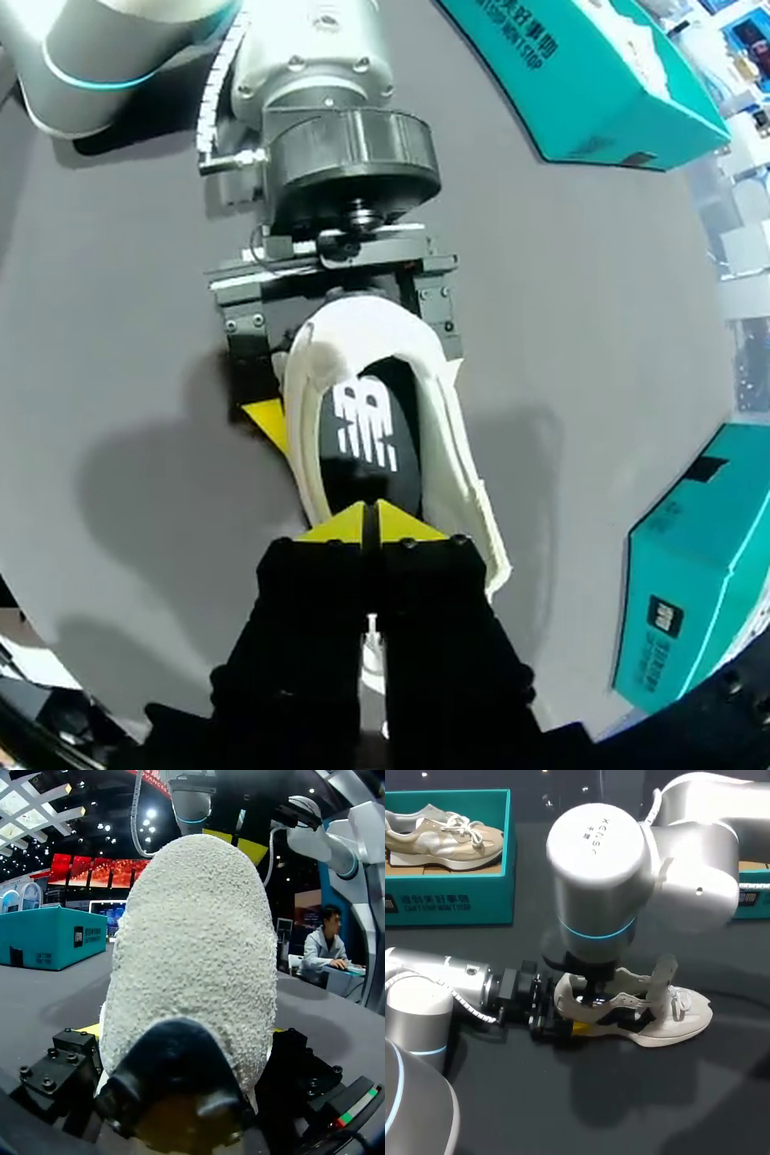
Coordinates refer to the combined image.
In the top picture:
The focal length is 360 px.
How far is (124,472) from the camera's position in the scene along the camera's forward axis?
0.194m

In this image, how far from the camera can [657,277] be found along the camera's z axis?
319 millimetres

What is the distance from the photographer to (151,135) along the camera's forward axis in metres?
0.187

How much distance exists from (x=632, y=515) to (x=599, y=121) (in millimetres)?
386

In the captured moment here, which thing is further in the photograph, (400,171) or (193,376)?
(193,376)

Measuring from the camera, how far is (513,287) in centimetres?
26.4

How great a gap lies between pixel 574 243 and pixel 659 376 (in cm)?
18.2

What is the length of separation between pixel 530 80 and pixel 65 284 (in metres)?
0.431

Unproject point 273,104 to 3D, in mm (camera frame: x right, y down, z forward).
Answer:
(-52, -135, 130)

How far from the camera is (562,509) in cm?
28.2

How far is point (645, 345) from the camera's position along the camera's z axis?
1.013 ft

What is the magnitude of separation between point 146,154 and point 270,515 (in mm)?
283

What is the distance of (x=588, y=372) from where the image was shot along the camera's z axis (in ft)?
0.936

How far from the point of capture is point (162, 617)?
0.197 metres

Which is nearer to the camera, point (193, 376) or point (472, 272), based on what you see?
point (193, 376)

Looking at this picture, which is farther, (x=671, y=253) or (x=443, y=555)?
(x=671, y=253)

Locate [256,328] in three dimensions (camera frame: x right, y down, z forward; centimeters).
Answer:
(-6.4, -2.8, 17.1)
